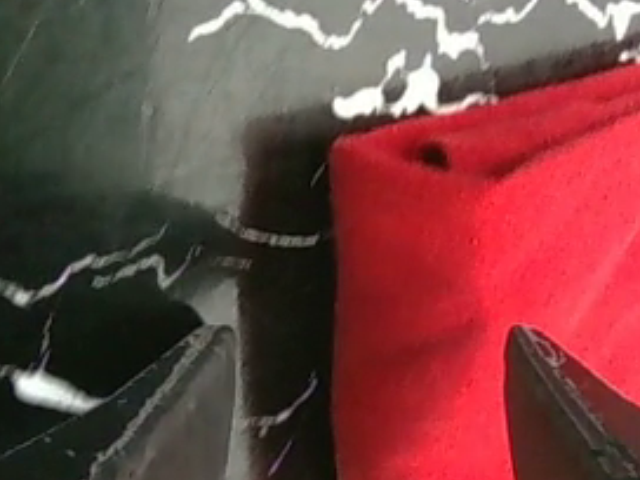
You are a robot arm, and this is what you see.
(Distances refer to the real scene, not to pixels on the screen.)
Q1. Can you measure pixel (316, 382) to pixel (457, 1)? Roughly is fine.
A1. approximately 8 cm

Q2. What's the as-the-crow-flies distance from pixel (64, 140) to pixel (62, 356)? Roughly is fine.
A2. approximately 3 cm

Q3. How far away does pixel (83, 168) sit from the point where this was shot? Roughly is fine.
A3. approximately 13 cm

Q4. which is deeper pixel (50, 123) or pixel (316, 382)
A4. pixel (316, 382)

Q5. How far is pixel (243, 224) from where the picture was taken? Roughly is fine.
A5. approximately 15 cm

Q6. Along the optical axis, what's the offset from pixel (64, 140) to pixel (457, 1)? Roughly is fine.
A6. approximately 5 cm

